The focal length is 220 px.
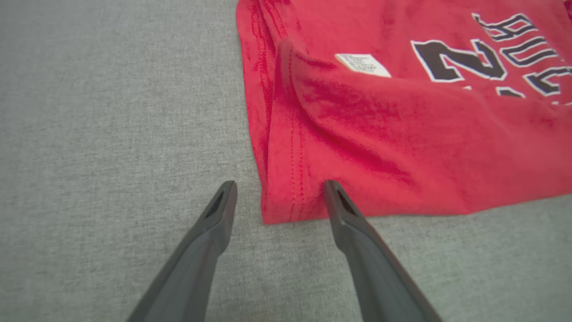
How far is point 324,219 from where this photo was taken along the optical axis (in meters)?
0.111

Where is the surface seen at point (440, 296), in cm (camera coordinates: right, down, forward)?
(7.6, 6.8, 10.3)

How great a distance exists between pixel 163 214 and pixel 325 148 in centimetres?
8.7

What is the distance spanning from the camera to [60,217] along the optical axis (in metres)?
0.098

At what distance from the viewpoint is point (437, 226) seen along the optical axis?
0.383 feet

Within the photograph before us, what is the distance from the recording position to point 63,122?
0.118 metres

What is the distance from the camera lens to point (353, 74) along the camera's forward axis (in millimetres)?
118

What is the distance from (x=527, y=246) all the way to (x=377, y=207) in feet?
0.294

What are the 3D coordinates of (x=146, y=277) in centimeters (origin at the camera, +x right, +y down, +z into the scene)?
(-6.0, 5.3, 9.4)

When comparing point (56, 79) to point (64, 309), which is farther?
point (56, 79)

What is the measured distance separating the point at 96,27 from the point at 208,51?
3.70 inches

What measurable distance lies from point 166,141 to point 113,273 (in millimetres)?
65

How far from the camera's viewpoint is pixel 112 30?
0.159m

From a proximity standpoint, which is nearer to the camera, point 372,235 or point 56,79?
point 372,235

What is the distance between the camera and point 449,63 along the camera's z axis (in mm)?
156

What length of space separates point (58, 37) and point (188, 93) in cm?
12.2

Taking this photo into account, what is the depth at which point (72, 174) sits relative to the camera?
0.106 metres

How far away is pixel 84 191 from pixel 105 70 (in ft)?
0.269

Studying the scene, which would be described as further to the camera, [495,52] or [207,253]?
[495,52]

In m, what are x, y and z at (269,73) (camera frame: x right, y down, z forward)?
(-0.009, -0.052, 0.137)

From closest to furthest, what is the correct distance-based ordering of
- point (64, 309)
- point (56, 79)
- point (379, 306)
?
1. point (379, 306)
2. point (64, 309)
3. point (56, 79)

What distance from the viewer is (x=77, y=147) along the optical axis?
0.112 meters

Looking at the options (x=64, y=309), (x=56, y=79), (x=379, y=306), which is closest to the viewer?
(x=379, y=306)
